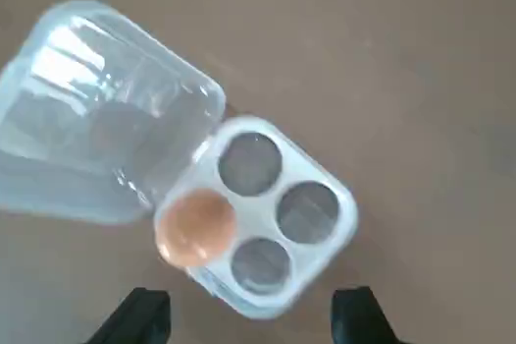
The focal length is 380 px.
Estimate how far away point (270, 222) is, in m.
0.237
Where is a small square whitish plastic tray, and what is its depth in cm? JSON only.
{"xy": [295, 210], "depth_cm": 26.2}
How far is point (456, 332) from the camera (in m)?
0.268
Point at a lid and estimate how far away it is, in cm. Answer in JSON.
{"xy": [88, 127], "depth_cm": 20.2}
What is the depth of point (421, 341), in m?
0.270
